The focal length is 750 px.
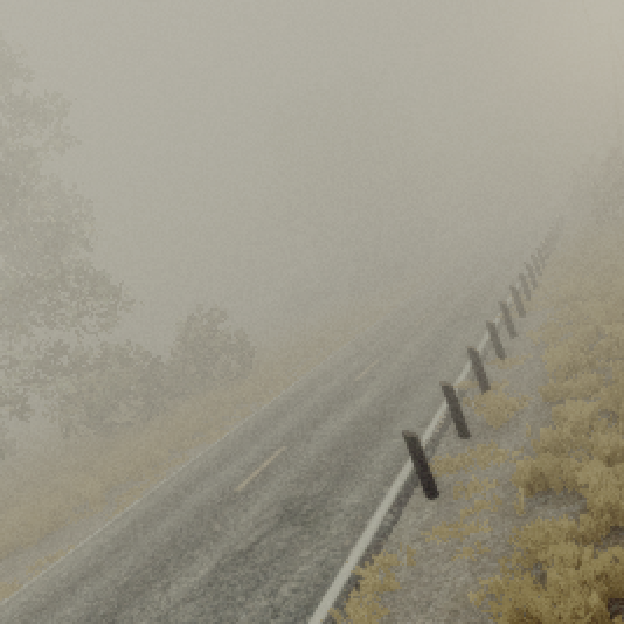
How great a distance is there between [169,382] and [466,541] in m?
24.1

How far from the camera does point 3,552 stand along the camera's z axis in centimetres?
1742

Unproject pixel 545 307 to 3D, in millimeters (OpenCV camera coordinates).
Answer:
(7122, -94, 22028)

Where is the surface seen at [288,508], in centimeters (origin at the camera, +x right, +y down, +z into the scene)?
(-33, 314, 1170)

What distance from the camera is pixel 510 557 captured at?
25.3 ft

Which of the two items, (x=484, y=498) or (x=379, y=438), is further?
(x=379, y=438)

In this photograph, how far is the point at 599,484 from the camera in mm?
7950

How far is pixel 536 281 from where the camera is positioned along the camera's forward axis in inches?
1045

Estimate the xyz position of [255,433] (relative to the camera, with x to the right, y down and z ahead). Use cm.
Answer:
(-133, 312, 1888)

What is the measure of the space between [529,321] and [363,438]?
29.1 feet

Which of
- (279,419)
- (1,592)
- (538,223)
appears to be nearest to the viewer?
(1,592)

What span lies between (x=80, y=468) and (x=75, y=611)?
13.2 m

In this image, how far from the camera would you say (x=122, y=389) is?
95.0ft

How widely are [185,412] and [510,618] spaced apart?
21.9 metres

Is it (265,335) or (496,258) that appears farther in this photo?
(265,335)

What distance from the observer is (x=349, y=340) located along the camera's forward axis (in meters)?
32.0

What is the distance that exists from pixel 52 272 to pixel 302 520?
1824 cm

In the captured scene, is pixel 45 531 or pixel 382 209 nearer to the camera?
pixel 45 531

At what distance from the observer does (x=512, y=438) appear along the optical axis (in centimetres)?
1156

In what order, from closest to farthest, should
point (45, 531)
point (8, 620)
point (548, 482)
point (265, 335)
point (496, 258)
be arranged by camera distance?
point (548, 482) < point (8, 620) < point (45, 531) < point (496, 258) < point (265, 335)
